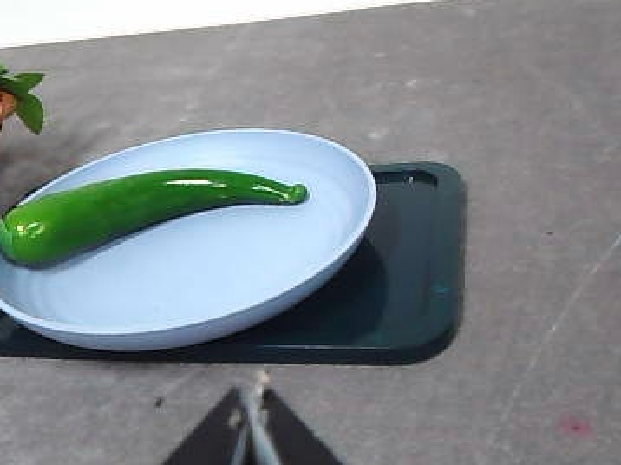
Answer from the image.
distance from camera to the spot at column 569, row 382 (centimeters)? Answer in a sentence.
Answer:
Along the camera's viewing axis, the spot at column 569, row 382 is 29.6 centimeters out.
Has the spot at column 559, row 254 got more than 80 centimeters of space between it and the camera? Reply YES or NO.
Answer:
NO
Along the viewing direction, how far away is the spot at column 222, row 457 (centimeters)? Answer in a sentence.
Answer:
Seen from the camera, the spot at column 222, row 457 lies at a depth of 10.1 centimeters.
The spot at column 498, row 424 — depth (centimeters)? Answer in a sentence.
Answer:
Relative to the camera, the spot at column 498, row 424 sits at a depth of 28.3 centimeters.
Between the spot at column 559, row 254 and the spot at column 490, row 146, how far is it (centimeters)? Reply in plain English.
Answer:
Straight-line distance, the spot at column 490, row 146 to the spot at column 559, row 254: 11.5 centimeters.
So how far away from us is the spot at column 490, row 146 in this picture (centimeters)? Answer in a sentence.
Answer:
The range from the camera to the spot at column 490, row 146 is 46.3 centimeters.
